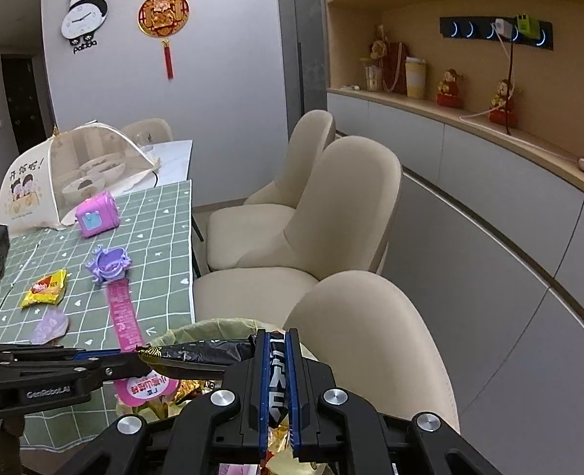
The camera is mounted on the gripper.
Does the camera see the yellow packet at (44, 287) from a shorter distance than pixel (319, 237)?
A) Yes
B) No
A) Yes
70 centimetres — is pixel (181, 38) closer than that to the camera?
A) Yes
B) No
B) No
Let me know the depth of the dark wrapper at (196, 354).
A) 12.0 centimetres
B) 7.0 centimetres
A) 12.0 centimetres
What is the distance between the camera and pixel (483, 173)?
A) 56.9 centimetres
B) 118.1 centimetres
A) 56.9 centimetres
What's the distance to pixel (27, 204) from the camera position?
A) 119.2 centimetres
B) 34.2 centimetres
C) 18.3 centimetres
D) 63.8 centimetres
D) 63.8 centimetres
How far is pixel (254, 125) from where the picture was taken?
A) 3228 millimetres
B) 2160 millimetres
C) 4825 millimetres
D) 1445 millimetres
B) 2160 millimetres
